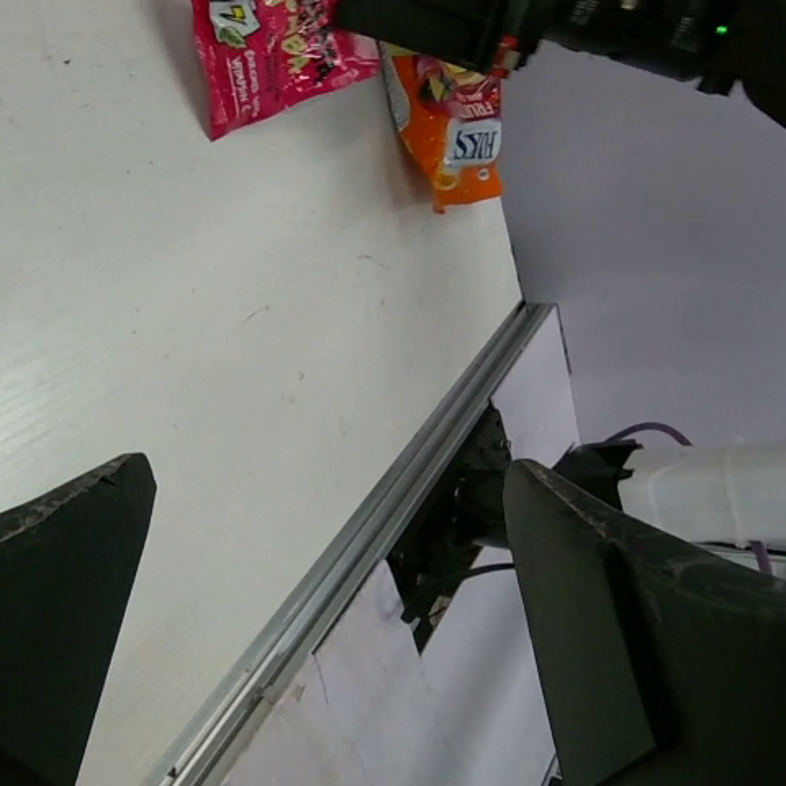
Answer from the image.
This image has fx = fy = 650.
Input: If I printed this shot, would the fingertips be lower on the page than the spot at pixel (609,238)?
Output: yes
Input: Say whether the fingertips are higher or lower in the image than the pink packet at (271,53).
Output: lower
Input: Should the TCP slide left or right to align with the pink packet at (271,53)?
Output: left
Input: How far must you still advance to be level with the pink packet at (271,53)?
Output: 26 cm
